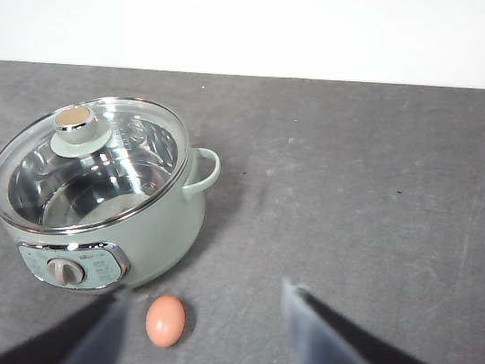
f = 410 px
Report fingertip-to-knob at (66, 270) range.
I estimate 13.2 inches.
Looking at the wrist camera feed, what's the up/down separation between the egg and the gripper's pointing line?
Go 7.4 inches down.
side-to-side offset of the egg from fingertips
For the egg: 2.0 inches left.
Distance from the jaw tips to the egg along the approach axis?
Still 10.1 inches.
